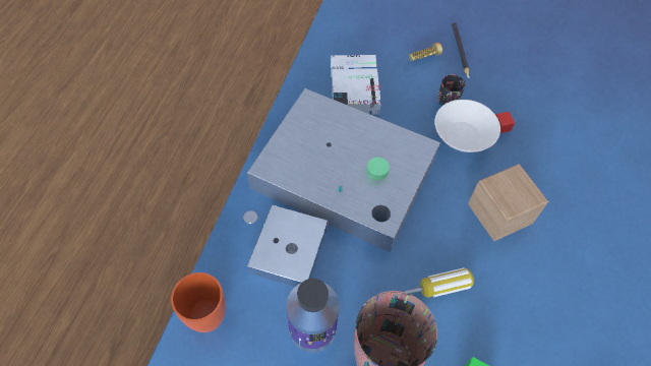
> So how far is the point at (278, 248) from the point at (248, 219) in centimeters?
6.7
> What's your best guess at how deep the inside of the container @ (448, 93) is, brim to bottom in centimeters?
3.3
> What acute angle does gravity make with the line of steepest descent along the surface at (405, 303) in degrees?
2
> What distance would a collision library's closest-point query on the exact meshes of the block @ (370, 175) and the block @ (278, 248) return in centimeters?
0.6
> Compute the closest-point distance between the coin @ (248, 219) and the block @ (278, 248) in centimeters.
1.6
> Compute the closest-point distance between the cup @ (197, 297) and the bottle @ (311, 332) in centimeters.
6.9
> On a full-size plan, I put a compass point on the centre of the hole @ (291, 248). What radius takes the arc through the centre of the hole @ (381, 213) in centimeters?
11.3
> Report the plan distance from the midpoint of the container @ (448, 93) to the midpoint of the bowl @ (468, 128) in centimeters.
6.8
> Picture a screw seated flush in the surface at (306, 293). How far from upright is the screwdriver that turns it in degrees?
0
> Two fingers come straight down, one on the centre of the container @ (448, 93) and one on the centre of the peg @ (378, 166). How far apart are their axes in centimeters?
18.7
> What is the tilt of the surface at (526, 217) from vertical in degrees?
1
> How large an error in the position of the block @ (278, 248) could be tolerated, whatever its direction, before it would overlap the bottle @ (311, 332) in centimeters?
1.9
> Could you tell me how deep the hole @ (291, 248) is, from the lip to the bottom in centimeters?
1.7
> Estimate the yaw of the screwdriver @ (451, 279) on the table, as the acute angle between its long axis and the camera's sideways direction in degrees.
14
